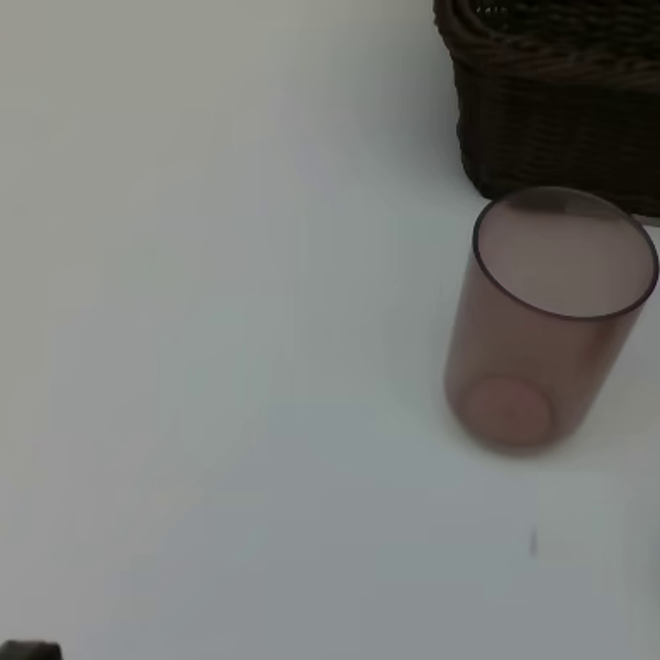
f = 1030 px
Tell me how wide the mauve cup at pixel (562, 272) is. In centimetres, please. I'd say 6.1 centimetres.
